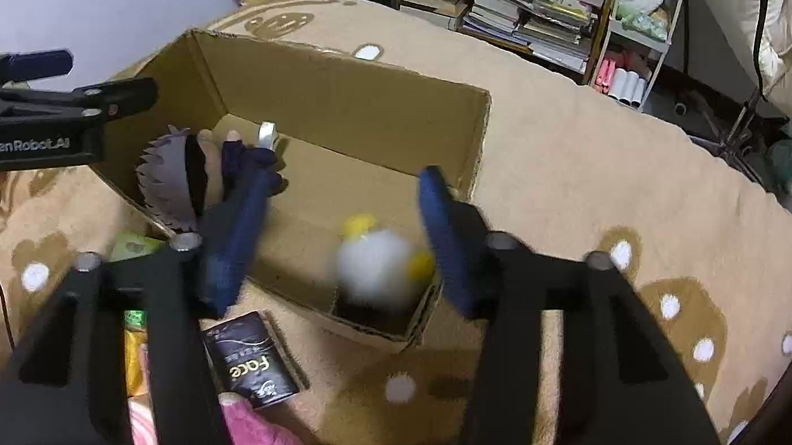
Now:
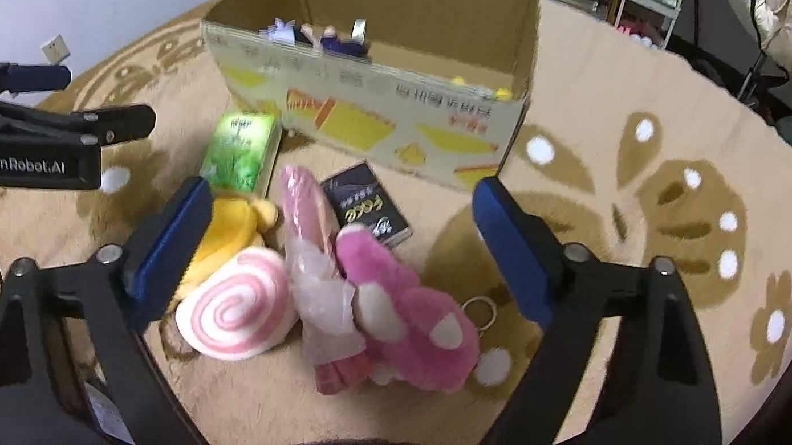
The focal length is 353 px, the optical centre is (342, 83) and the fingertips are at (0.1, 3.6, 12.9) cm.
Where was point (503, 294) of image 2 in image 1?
out of view
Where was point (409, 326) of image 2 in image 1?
out of view
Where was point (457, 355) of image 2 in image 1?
out of view
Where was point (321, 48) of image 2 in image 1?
[218, 161]
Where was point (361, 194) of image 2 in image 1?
[247, 351]
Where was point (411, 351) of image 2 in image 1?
out of view
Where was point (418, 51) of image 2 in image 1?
[344, 155]
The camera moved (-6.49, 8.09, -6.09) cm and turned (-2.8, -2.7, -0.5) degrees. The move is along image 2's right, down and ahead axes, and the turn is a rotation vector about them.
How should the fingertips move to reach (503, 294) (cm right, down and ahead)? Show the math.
Same point in image 1: out of view, so can't triangulate
Depth by eye: about 18.7 cm
Right of the camera: about 10.7 cm
Down from the camera: about 14.1 cm
Offset = (right, down, depth) - fingertips = (10.7, 14.1, 18.7) - (0.1, 3.6, 12.9) = (10.6, 10.5, 5.8) cm
Between the fingers? no
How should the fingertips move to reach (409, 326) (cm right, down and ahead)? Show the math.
Same point in image 1: out of view, so can't triangulate
Depth by eye: about 15.0 cm
Right of the camera: about 3.5 cm
Down from the camera: about 12.7 cm
Offset = (right, down, depth) - fingertips = (3.5, 12.7, 15.0) - (0.1, 3.6, 12.9) = (3.4, 9.1, 2.1) cm
Between the fingers? no
